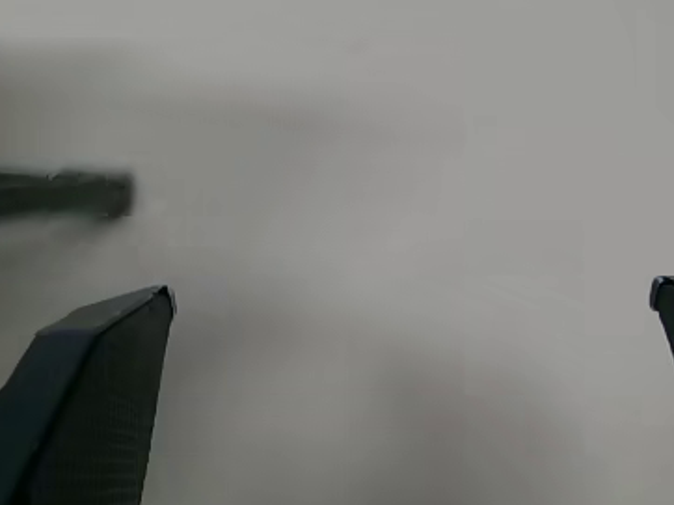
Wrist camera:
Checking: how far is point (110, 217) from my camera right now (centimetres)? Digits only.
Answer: 18.5
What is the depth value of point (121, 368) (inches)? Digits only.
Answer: 3.2
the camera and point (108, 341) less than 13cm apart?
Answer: Yes.
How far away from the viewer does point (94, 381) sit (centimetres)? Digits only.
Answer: 7.2
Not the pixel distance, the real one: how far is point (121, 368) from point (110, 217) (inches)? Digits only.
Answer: 4.4
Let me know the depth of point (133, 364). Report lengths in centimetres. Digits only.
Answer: 8.5
